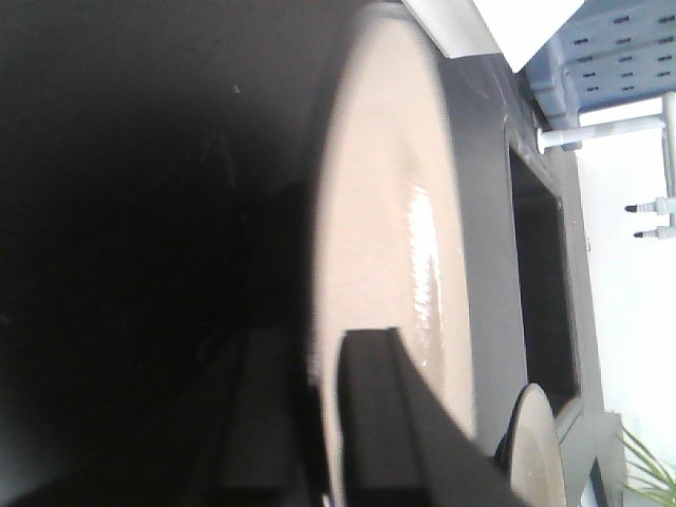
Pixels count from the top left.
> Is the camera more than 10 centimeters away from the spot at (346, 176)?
Yes
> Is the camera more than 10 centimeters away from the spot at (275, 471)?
No
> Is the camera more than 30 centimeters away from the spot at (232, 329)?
No
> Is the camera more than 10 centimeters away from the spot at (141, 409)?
Yes
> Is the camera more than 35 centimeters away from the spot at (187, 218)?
No
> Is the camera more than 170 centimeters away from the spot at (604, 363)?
No
